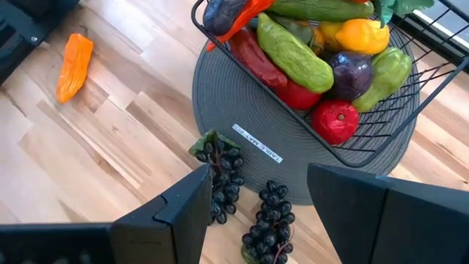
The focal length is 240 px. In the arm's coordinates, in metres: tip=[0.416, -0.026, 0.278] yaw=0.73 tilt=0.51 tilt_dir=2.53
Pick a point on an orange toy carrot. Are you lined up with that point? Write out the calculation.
Orange toy carrot: pixel (248, 12)
Where the gripper would land: (268, 168)
Gap right in the image ≈ -0.021 m
Gap up in the image ≈ 0.197 m
Image right, in the arm's axes = (cos(yaw), sin(yaw)) = (cos(0.73), sin(0.73)) = (0.745, 0.667)
Image up, in the arm's axes = (-sin(yaw), cos(yaw)) = (-0.667, 0.745)
Move = gap right * image right + gap up * image up = -0.021 * (0.745, 0.667) + 0.197 * (-0.667, 0.745) = (-0.147, 0.133) m
Target = tip + move = (0.416, -0.026) + (-0.147, 0.133) = (0.269, 0.107) m
Length of the move = sqrt((-0.147)^2 + 0.133^2) = 0.198 m
Lined up (within 0.02 m)? 0.198 >= 0.02, so no
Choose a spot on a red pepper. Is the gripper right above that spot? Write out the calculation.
Red pepper: pixel (334, 121)
Where the gripper would land: (268, 168)
Gap right in the image ≈ 0.093 m
Gap up in the image ≈ 0.065 m
Image right, in the arm's axes = (cos(yaw), sin(yaw)) = (cos(0.73), sin(0.73)) = (0.745, 0.667)
Image up, in the arm's axes = (-sin(yaw), cos(yaw)) = (-0.667, 0.745)
Move = gap right * image right + gap up * image up = 0.093 * (0.745, 0.667) + 0.065 * (-0.667, 0.745) = (0.026, 0.110) m
Target = tip + move = (0.416, -0.026) + (0.026, 0.110) = (0.442, 0.084) m
Length of the move = sqrt(0.026^2 + 0.110^2) = 0.113 m
Lined up (within 0.02 m)? 0.113 >= 0.02, so no
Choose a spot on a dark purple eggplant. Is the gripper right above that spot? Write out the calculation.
Dark purple eggplant: pixel (350, 63)
Where the gripper would land: (268, 168)
Gap right in the image ≈ 0.109 m
Gap up in the image ≈ 0.135 m
Image right, in the arm's axes = (cos(yaw), sin(yaw)) = (cos(0.73), sin(0.73)) = (0.745, 0.667)
Image up, in the arm's axes = (-sin(yaw), cos(yaw)) = (-0.667, 0.745)
Move = gap right * image right + gap up * image up = 0.109 * (0.745, 0.667) + 0.135 * (-0.667, 0.745) = (-0.009, 0.173) m
Target = tip + move = (0.416, -0.026) + (-0.009, 0.173) = (0.407, 0.147) m
Length of the move = sqrt((-0.009)^2 + 0.173^2) = 0.173 m
Lined up (within 0.02 m)? 0.173 >= 0.02, so no
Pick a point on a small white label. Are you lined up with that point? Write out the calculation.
Small white label: pixel (237, 127)
Where the gripper would land: (268, 168)
Gap right in the image ≈ -0.052 m
Gap up in the image ≈ 0.068 m
Image right, in the arm's axes = (cos(yaw), sin(yaw)) = (cos(0.73), sin(0.73)) = (0.745, 0.667)
Image up, in the arm's axes = (-sin(yaw), cos(yaw)) = (-0.667, 0.745)
Move = gap right * image right + gap up * image up = -0.052 * (0.745, 0.667) + 0.068 * (-0.667, 0.745) = (-0.084, 0.016) m
Target = tip + move = (0.416, -0.026) + (-0.084, 0.016) = (0.332, -0.010) m
Length of the move = sqrt((-0.084)^2 + 0.016^2) = 0.086 m
Lined up (within 0.02 m)? 0.086 >= 0.02, so no
